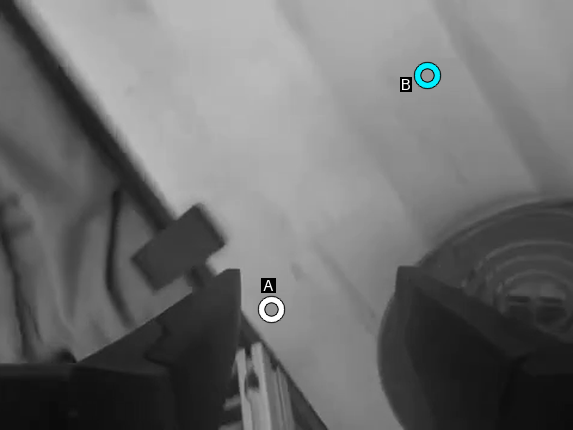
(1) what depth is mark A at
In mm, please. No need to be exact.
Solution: 205
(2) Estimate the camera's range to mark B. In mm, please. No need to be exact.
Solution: 145
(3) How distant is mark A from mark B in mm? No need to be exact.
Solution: 133
